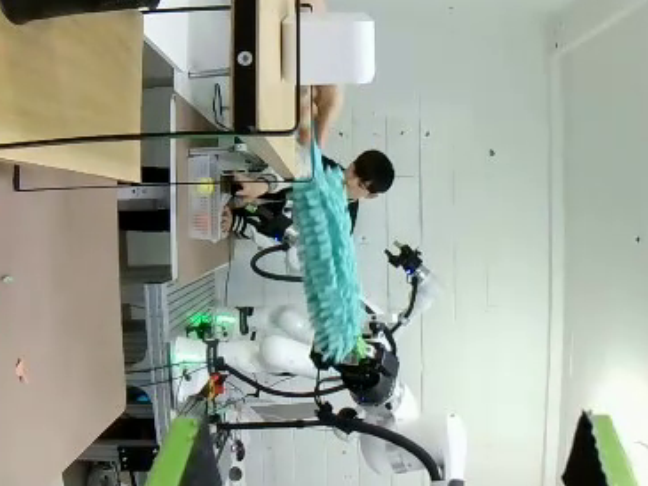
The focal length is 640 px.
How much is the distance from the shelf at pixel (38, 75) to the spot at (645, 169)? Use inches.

111.2 inches

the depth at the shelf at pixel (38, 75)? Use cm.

43.8 centimeters

